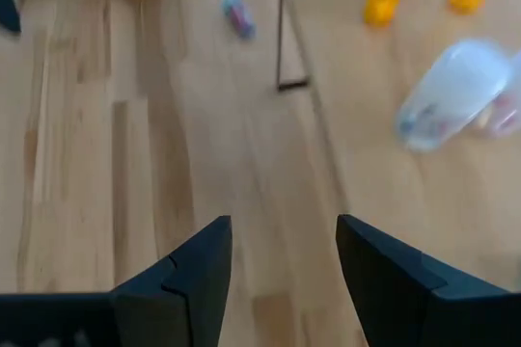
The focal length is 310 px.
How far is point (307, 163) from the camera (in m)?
0.349
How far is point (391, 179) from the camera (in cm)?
18.7
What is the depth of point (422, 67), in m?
0.215
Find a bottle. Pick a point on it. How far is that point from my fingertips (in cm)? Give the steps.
Where the fingertips would meet: pixel (290, 227), depth ≈ 10.9 cm
Bottle: pixel (464, 81), depth ≈ 14.1 cm
Ahead = object depth - fingertip depth = 14.1 - 10.9 = 3.2 cm
Right of the fingertips ≈ 8.3 cm
Down from the fingertips ≈ -6.1 cm
Total distance = sqrt(ahead^2 + right^2 + down^2) = sqrt(3.2^2 + 8.3^2 + (-6.1)^2) = 10.8 cm
